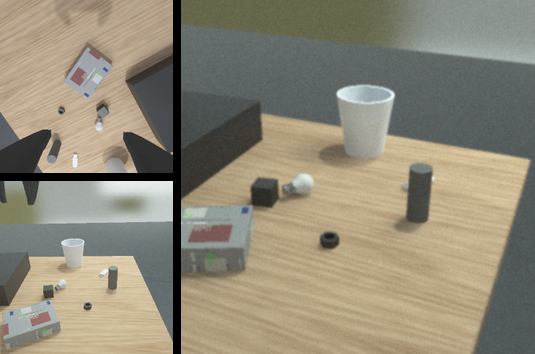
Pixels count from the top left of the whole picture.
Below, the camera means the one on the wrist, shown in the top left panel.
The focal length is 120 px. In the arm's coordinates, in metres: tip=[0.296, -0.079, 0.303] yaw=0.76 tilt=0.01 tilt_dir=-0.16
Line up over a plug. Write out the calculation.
Plug: at (75, 160)
Where the gripper would land: (87, 83)
Offset right in the picture ≈ -0.037 m
Offset up in the picture ≈ -0.270 m
Picture right, in the arm's axes = (cos(yaw), sin(yaw)) = (cos(0.76), sin(0.76)) = (0.725, 0.689)
Picture up, in the arm's axes = (-sin(yaw), cos(yaw)) = (-0.689, 0.725)
Move = offset right × picture right + offset up × picture up = -0.037 × (0.725, 0.689) + (-0.270) × (-0.689, 0.725) = (0.159, -0.221) m
New position = tip + move = (0.296, -0.079) + (0.159, -0.221) = (0.455, -0.300) m
Length of the move = √(0.159² + (-0.221)²) = 0.272 m
Lined up before moving (within 0.02 m)? 0.272 ≥ 0.02, so no
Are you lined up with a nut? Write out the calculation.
Nut: at (61, 112)
Where the gripper would land: (87, 83)
Offset right in the picture ≈ -0.081 m
Offset up in the picture ≈ -0.100 m
Picture right, in the arm's axes = (cos(yaw), sin(yaw)) = (cos(0.76), sin(0.76)) = (0.725, 0.689)
Picture up, in the arm's axes = (-sin(yaw), cos(yaw)) = (-0.689, 0.725)
Move = offset right × picture right + offset up × picture up = -0.081 × (0.725, 0.689) + (-0.100) × (-0.689, 0.725) = (0.010, -0.128) m
New position = tip + move = (0.296, -0.079) + (0.010, -0.128) = (0.306, -0.207) m
Length of the move = √(0.010² + (-0.128)²) = 0.128 m
Lined up (within 0.02 m)? 0.128 ≥ 0.02, so no
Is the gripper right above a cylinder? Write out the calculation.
Cylinder: at (54, 152)
Where the gripper would land: (87, 83)
Offset right in the picture ≈ -0.093 m
Offset up in the picture ≈ -0.200 m
Picture right, in the arm's axes = (cos(yaw), sin(yaw)) = (cos(0.76), sin(0.76)) = (0.725, 0.689)
Picture up, in the arm's axes = (-sin(yaw), cos(yaw)) = (-0.689, 0.725)
Move = offset right × picture right + offset up × picture up = -0.093 × (0.725, 0.689) + (-0.200) × (-0.689, 0.725) = (0.070, -0.209) m
New position = tip + move = (0.296, -0.079) + (0.070, -0.209) = (0.366, -0.288) m
Length of the move = √(0.070² + (-0.209)²) = 0.220 m
Lined up (within 0.02 m)? 0.220 ≥ 0.02, so no
